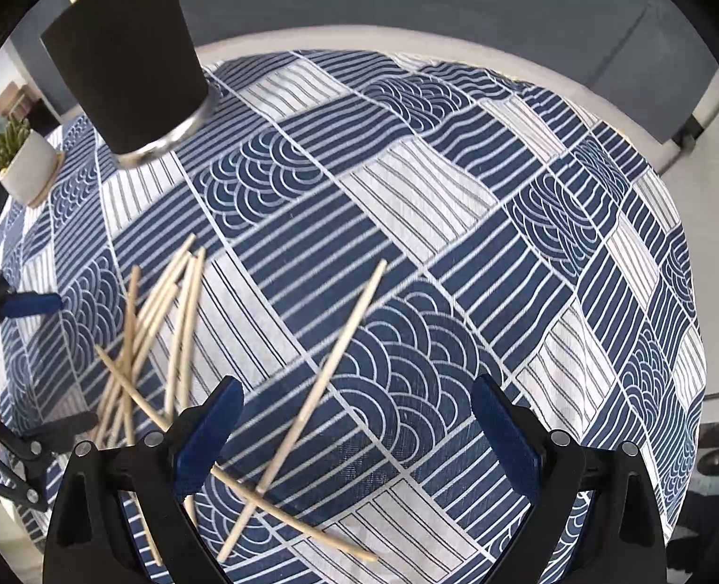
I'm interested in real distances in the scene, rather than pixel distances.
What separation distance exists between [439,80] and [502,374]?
9.64 inches

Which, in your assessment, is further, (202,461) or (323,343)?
(323,343)

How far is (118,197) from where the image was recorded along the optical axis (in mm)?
158

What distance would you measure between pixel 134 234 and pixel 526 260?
0.827 ft

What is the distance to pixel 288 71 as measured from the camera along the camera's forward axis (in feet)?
0.667

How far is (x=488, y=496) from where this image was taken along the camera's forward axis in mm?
112

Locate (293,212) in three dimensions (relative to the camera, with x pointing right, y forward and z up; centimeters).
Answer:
(-3.7, 15.6, 4.5)

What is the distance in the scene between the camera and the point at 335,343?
13.4 centimetres

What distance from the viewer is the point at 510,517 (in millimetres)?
106

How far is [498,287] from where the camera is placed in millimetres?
147

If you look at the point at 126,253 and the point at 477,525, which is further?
the point at 126,253

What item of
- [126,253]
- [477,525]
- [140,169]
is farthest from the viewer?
[140,169]

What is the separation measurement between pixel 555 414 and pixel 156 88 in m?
0.331

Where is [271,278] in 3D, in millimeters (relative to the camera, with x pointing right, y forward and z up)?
(-45, 143, 7)

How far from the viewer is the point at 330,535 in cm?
10.4

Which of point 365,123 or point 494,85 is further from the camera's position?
point 494,85

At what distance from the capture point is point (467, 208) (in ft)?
0.530

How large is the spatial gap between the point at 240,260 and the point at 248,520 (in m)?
0.139

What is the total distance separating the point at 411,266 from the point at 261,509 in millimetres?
147

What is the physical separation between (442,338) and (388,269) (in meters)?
0.044

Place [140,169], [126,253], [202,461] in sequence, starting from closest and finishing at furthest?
[202,461]
[126,253]
[140,169]

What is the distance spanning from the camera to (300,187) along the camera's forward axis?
161mm

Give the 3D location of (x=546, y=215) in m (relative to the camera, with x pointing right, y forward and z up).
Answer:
(0.129, 0.165, 0.053)
